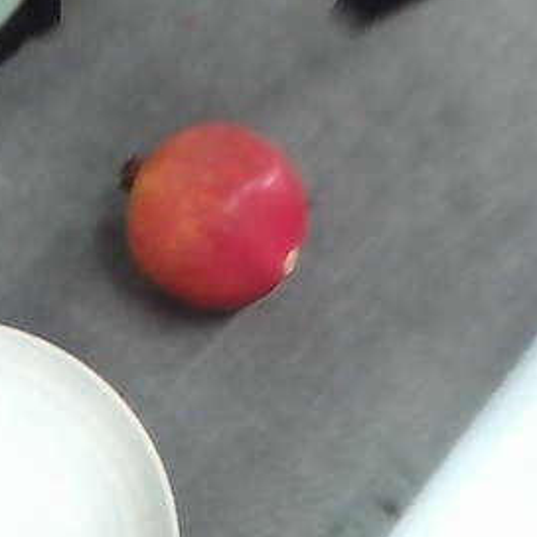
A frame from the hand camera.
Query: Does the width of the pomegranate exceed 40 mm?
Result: Yes.
